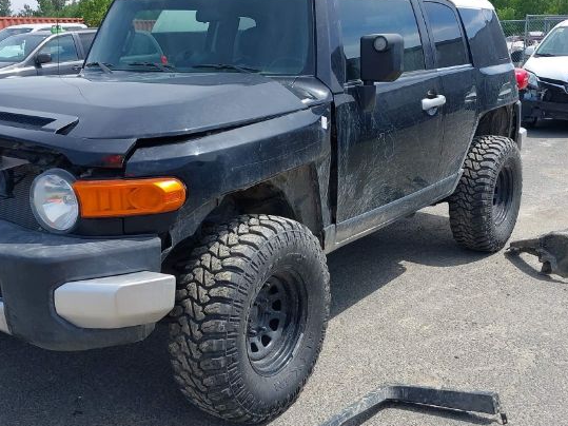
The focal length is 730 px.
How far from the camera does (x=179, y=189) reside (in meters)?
2.81

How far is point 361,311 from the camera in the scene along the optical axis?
4570 millimetres

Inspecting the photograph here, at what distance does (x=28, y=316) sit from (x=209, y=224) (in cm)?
87

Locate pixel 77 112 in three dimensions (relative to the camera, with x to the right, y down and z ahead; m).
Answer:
(-0.83, -0.40, 2.92)

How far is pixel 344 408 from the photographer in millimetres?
3382

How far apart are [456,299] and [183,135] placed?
2575 millimetres

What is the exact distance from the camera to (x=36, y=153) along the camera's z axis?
9.48 feet

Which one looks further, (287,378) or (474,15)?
(474,15)

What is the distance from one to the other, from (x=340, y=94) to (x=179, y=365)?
1.64 m

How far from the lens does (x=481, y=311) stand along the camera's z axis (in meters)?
4.56

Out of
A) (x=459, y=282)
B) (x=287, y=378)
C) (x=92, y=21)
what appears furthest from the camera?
(x=92, y=21)

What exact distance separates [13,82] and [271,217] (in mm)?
1449

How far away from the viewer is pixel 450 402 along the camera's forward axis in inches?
131

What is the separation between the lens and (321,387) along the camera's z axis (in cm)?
363

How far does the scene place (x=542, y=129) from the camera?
12.4 meters

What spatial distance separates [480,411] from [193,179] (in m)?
1.68

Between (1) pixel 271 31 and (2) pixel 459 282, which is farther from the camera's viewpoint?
(2) pixel 459 282

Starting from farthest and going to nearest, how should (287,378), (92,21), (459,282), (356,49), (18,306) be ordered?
(92,21) > (459,282) > (356,49) > (287,378) > (18,306)

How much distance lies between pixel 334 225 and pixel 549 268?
6.77 feet

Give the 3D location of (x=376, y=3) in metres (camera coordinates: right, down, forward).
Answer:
(0.55, -1.24, 4.29)

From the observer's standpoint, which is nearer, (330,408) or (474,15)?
(330,408)

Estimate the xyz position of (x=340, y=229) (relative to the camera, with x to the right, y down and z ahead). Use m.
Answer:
(0.31, 0.09, 3.95)

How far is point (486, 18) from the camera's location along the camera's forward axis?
221 inches
